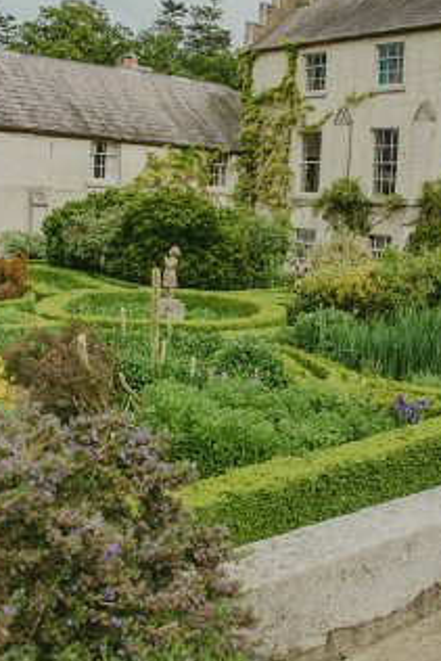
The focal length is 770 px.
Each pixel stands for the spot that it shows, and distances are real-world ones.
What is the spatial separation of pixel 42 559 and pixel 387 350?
19.1 ft

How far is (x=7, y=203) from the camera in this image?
23581mm

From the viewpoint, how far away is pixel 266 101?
27.1m

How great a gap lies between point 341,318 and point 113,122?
63.0 feet

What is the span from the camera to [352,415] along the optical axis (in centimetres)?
597

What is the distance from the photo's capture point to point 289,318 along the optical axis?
11321mm

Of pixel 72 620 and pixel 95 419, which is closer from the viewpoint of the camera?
pixel 72 620

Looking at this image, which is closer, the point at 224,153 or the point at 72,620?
the point at 72,620

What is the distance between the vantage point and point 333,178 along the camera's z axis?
25.3 meters

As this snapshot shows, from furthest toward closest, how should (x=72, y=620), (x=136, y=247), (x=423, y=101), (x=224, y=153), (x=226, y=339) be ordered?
1. (x=224, y=153)
2. (x=423, y=101)
3. (x=136, y=247)
4. (x=226, y=339)
5. (x=72, y=620)

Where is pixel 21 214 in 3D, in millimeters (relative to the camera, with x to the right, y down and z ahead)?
(-6172, -3633, 23832)

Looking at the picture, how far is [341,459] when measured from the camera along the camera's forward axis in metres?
4.80

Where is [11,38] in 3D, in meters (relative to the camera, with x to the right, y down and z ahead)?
(-19.24, -26.89, 69.59)

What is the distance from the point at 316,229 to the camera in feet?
84.5

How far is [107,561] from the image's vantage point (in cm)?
245

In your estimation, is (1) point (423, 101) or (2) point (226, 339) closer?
(2) point (226, 339)

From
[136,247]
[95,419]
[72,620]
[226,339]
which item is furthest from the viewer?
[136,247]

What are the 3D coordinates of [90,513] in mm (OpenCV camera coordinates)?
(-449, 629, 2720)

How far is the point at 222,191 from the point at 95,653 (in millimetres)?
26494

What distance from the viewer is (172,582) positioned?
2.73m

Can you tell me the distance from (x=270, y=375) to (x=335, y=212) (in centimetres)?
1874

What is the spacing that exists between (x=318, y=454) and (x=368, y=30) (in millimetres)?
21949

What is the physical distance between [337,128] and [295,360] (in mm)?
18639
